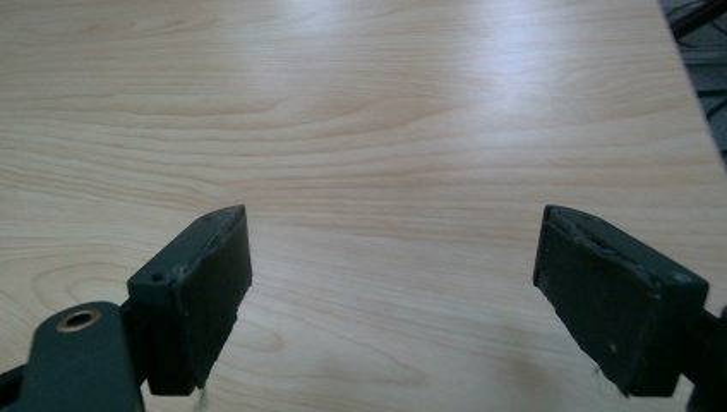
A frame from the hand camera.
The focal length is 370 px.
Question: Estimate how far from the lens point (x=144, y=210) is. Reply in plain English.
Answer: The camera is 0.182m from point (x=144, y=210).

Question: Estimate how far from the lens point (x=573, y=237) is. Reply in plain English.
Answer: The camera is 0.080m from point (x=573, y=237).

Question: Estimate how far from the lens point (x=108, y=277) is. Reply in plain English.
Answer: The camera is 0.161m from point (x=108, y=277).

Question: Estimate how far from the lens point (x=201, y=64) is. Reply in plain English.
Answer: The camera is 0.258m from point (x=201, y=64).

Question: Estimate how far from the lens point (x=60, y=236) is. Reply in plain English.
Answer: The camera is 0.181m from point (x=60, y=236).

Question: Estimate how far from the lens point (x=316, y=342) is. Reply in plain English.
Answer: The camera is 0.129m from point (x=316, y=342).

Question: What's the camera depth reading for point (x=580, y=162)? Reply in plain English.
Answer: Somewhere near 0.156m.

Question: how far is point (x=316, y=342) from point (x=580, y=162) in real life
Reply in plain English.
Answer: About 0.129m.

